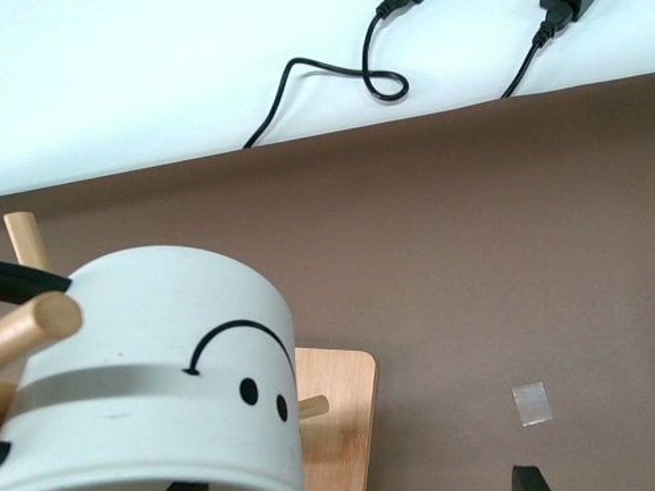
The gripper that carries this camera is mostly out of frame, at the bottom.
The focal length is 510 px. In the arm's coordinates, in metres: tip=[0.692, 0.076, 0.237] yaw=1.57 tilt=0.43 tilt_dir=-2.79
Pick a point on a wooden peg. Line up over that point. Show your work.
Wooden peg: pixel (23, 334)
Going straight down, the gripper lands at: (435, 462)
Offset right in the image ≈ -0.050 m
Offset up in the image ≈ 0.032 m
Image right, in the arm's axes = (cos(yaw), sin(yaw)) = (cos(1.57), sin(1.57)) = (0.001, 1.000)
Image up, in the arm's axes = (-sin(yaw), cos(yaw)) = (-1.000, 0.001)
Move = offset right × image right + offset up × image up = -0.050 × (0.001, 1.000) + 0.032 × (-1.000, 0.001) = (-0.032, -0.050) m
New position = tip + move = (0.692, 0.076) + (-0.032, -0.050) = (0.660, 0.026) m
Length of the move = √((-0.032)² + (-0.050)²) = 0.059 m
Lined up before moving (within 0.02 m)? 0.059 ≥ 0.02, so no
